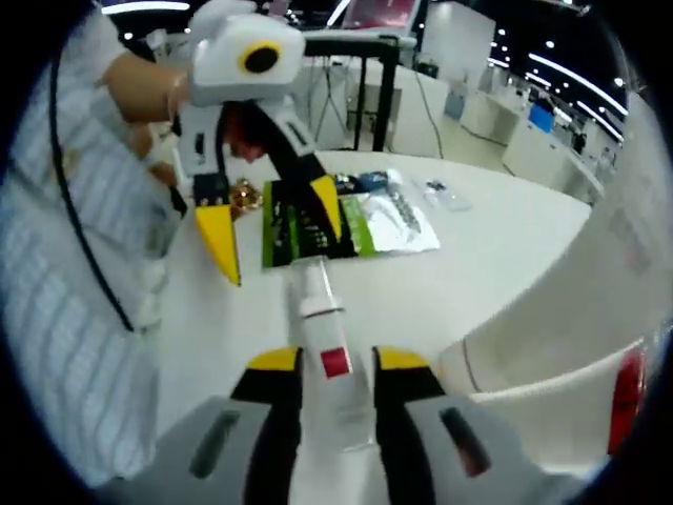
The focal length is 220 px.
Query: What's the distance to point (398, 122) from the camera position?
Result: 1.520 m.
Query: Work out how far point (300, 157) is from the camera's viewpoint.
Result: 0.153 m.
Query: depth check: point (457, 312) beyond point (210, 231)? Return a boolean.
Result: True
Query: What is the true 3D distance from point (293, 390) to point (338, 364)?
Result: 0.041 m.
